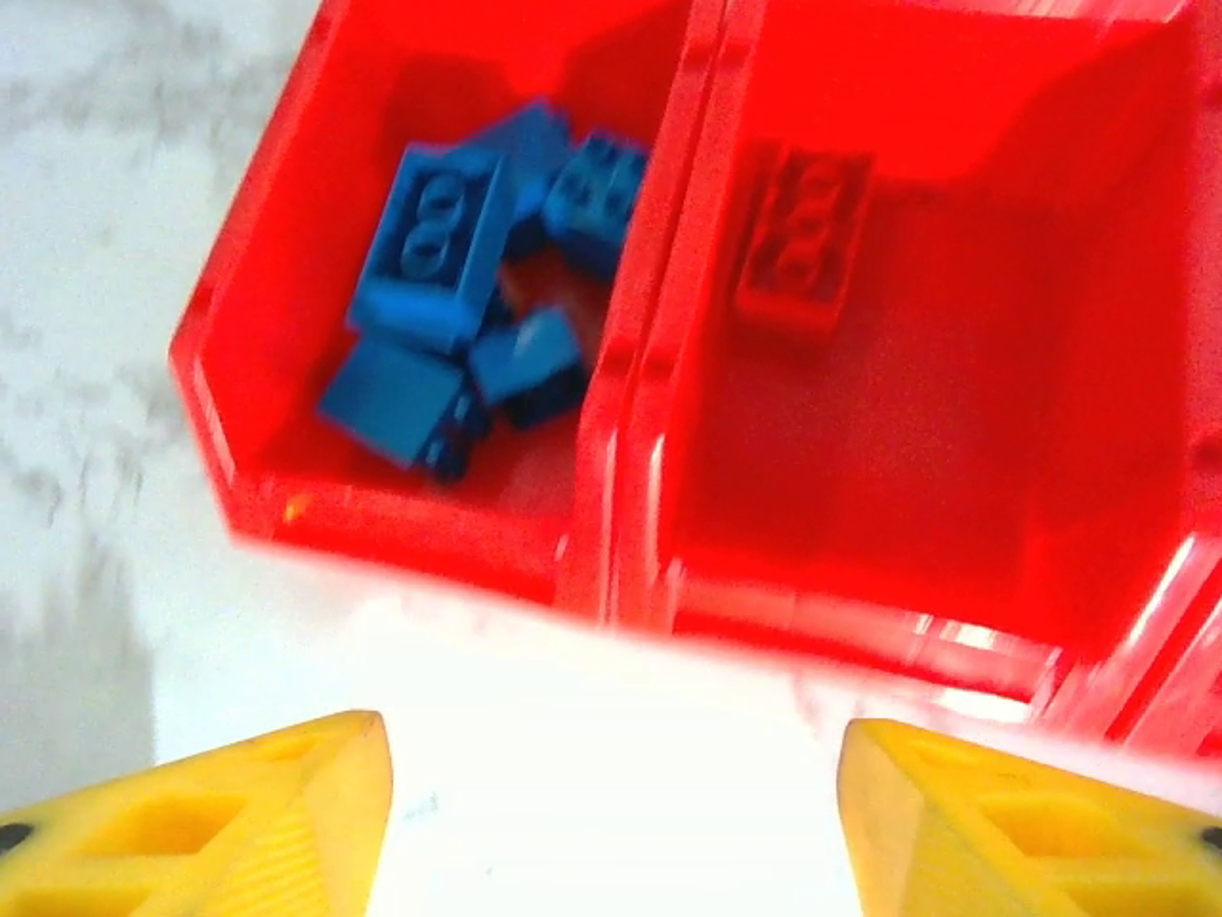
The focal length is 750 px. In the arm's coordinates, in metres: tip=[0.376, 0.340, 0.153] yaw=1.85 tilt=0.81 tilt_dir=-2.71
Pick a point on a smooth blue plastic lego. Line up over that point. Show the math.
Smooth blue plastic lego: pixel (592, 199)
Going straight down, the gripper lands at: (687, 753)
Offset right in the picture: about -0.021 m
Offset up in the picture: about 0.158 m
Picture right, in the arm's axes = (cos(yaw), sin(yaw)) = (cos(1.85), sin(1.85)) = (-0.276, 0.961)
Picture up, in the arm's axes = (-sin(yaw), cos(yaw)) = (-0.961, -0.276)
Move = offset right * picture right + offset up * picture up = -0.021 * (-0.276, 0.961) + 0.158 * (-0.961, -0.276) = (-0.146, -0.064) m
Goal = tip + move = (0.376, 0.340) + (-0.146, -0.064) = (0.230, 0.276) m
Length of the move = sqrt((-0.146)^2 + (-0.064)^2) = 0.159 m
Lined up already (within 0.02 m)? 0.159 >= 0.02, so no
